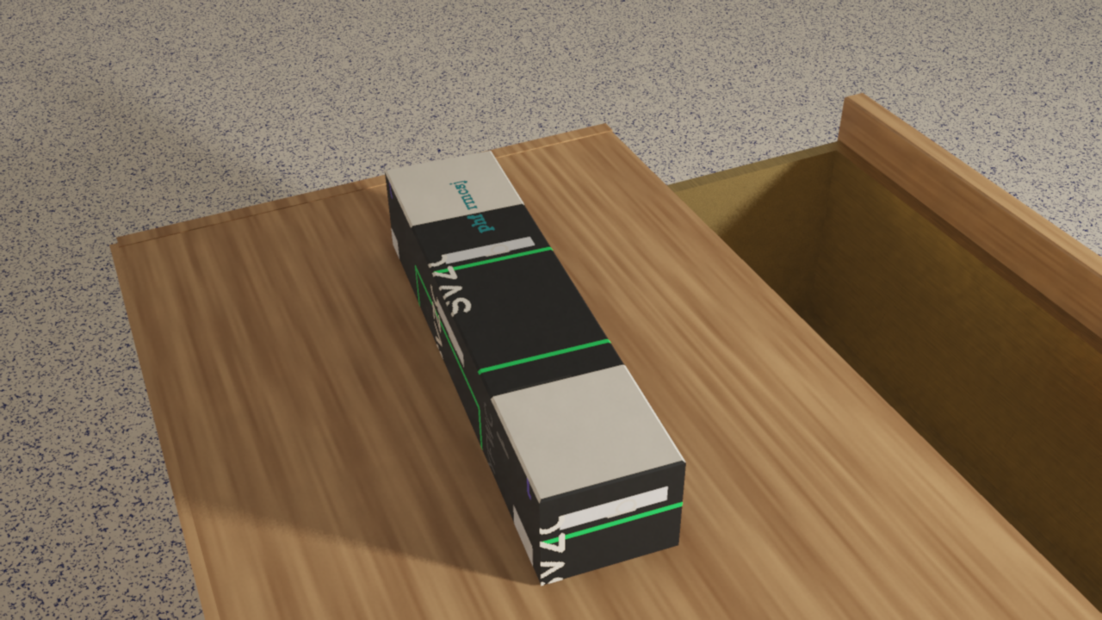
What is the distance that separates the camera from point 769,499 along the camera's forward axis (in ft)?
1.201

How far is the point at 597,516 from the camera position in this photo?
32.9 centimetres

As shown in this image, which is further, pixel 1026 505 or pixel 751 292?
pixel 1026 505

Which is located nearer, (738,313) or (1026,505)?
(738,313)

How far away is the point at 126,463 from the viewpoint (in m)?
0.802

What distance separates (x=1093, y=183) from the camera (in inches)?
42.59

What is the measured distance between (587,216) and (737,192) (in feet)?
0.431

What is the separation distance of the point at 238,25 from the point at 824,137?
2.372 ft

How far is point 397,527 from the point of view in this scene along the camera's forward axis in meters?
0.359

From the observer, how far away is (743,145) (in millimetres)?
1146

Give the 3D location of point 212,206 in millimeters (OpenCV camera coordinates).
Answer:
(-319, -98, 1066)

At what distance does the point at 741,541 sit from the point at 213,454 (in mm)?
179

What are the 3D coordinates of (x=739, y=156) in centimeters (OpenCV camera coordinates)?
(18.8, -15.3, 112.9)

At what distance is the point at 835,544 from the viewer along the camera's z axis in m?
0.351

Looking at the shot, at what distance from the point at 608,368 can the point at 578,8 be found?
1130 mm

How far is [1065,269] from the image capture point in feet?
1.617

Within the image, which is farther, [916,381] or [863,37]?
[863,37]

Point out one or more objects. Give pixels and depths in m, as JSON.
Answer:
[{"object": "box", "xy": [535, 372], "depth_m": 0.359}]
